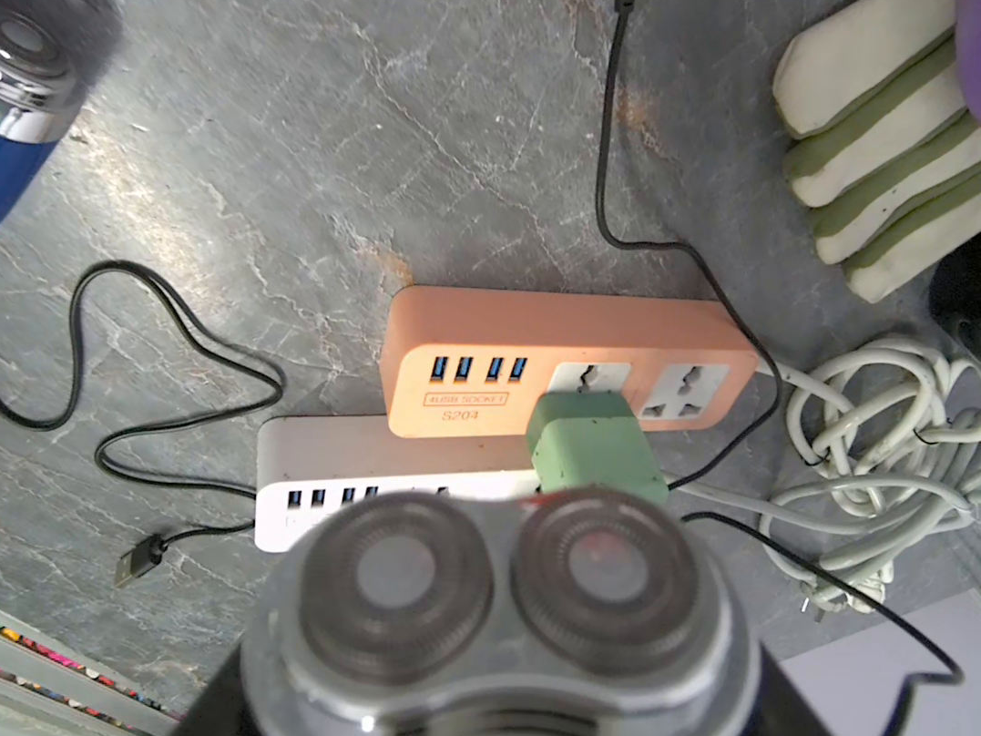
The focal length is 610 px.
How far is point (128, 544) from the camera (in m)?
0.29
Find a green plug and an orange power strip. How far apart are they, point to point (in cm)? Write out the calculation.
Green plug: at (583, 435), depth: about 23.3 cm
Orange power strip: at (480, 348), depth: about 22.4 cm
Offset in the image plane: about 5.1 cm
Depth offset = 23.3 - 22.4 = 0.9 cm
Distance = sqrt(offset in the image plane^2 + depth offset^2) = sqrt(5.1^2 + 0.9^2) = 5.2 cm
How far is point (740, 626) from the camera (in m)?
0.07
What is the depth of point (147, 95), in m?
0.17
